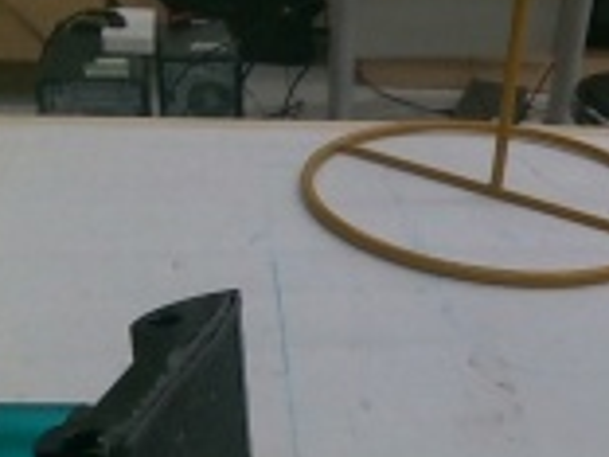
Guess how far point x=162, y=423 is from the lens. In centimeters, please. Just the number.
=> 7.8
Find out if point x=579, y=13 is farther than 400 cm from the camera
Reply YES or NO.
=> NO.
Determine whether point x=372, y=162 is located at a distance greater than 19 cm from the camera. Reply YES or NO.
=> YES.
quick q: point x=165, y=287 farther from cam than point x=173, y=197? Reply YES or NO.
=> NO.
